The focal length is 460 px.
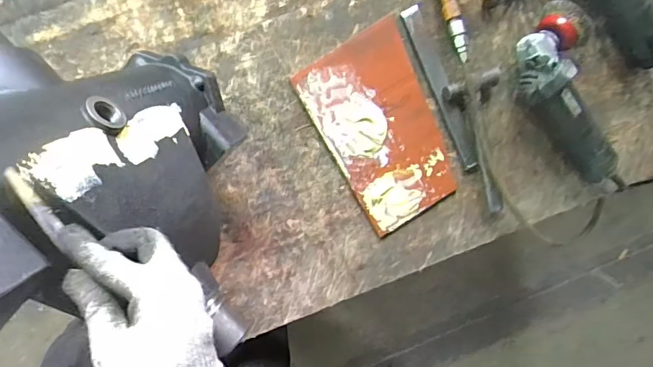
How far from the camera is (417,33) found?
78.6 cm

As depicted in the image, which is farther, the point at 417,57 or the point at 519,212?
the point at 519,212

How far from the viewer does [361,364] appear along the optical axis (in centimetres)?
135.1

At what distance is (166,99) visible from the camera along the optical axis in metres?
0.510

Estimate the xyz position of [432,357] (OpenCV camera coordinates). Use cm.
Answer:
(32.8, 55.1, 146.1)

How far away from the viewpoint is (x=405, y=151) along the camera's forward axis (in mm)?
792

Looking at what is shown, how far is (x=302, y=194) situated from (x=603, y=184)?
0.583 meters

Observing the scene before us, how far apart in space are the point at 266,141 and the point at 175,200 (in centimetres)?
30.4

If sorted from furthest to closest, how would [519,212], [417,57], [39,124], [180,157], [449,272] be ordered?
[449,272]
[519,212]
[417,57]
[180,157]
[39,124]

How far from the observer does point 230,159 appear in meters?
0.714

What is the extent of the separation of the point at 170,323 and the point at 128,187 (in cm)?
16.0

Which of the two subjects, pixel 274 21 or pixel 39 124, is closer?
pixel 39 124

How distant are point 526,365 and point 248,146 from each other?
4.183 feet

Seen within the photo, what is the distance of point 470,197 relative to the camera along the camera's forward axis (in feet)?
2.799

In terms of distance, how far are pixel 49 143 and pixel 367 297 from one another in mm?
1111

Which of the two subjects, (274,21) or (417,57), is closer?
(274,21)

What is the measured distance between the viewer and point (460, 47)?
30.28 inches

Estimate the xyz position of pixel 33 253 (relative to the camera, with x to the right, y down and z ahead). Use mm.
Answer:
(-197, 47, 283)

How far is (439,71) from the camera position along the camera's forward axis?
80.6 cm

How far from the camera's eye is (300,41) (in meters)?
0.726

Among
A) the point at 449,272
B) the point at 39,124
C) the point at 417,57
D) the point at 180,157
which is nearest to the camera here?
the point at 39,124

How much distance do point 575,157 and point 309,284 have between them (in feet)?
1.790

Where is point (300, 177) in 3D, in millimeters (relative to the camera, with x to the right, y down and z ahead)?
(-44, -9, 753)
